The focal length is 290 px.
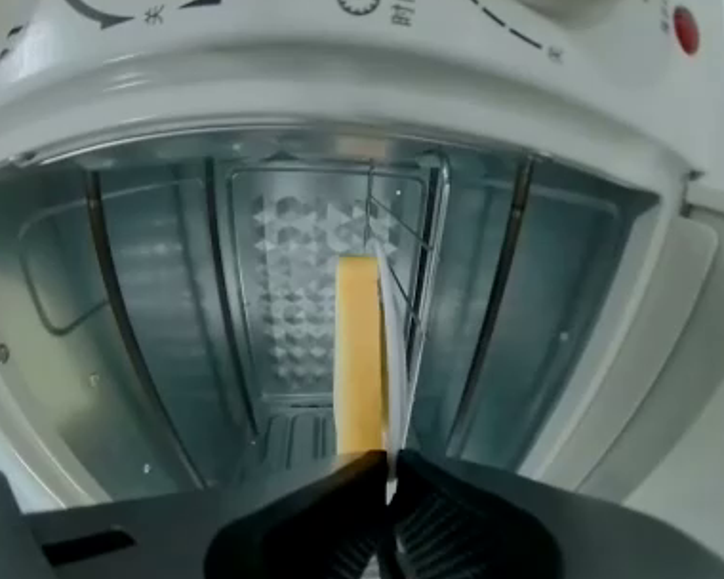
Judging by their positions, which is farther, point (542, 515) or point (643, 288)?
point (643, 288)

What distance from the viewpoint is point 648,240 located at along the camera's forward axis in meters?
0.066

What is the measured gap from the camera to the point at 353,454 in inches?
3.70

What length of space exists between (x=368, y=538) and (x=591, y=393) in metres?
0.102

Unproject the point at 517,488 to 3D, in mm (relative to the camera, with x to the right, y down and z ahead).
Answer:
(41, 54, 61)

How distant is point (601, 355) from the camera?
8.4 centimetres

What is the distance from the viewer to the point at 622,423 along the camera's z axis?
0.084 metres

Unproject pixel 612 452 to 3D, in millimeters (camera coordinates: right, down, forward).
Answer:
(109, 71, 88)

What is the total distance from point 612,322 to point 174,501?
14.5 centimetres

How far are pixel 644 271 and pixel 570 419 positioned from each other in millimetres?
67

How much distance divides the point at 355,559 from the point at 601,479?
11.6 cm

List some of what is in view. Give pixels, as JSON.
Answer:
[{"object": "orange food", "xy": [361, 357]}, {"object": "red lamp", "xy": [686, 27]}]

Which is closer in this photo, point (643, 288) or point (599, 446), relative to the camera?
point (643, 288)

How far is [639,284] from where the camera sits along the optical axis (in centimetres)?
7.0

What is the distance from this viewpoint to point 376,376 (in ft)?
0.356

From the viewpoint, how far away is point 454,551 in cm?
6.1

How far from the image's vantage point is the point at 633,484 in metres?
0.076
